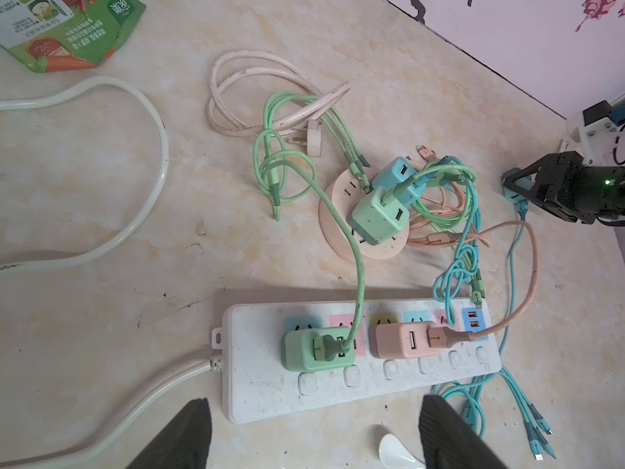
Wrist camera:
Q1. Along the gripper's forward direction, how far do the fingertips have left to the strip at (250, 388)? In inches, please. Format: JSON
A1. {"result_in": 3.6}

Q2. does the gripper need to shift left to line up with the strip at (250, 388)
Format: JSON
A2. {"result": true}

